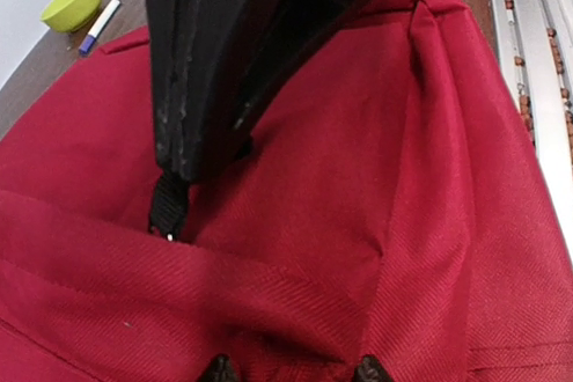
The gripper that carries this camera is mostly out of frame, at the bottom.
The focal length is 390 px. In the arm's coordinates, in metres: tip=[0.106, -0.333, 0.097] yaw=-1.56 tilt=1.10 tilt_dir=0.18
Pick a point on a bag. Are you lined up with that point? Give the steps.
Bag: at (384, 226)
Where the gripper would land if lowered straight down: (294, 374)
Gap right in the image ≈ 0.027 m
Gap up in the image ≈ 0.045 m
Image right, in the arm's axes = (cos(yaw), sin(yaw)) = (cos(-1.56), sin(-1.56)) = (0.011, -1.000)
Image up, in the arm's axes = (-sin(yaw), cos(yaw)) = (1.000, 0.011)
Move = gap right · image right + gap up · image up = 0.027 · (0.011, -1.000) + 0.045 · (1.000, 0.011) = (0.045, -0.027) m
Target = tip + move = (0.106, -0.333) + (0.045, -0.027) = (0.151, -0.360) m
Distance to move = √(0.045² + (-0.027)²) = 0.052 m
Lined up (within 0.02 m)? 0.052 ≥ 0.02, so no
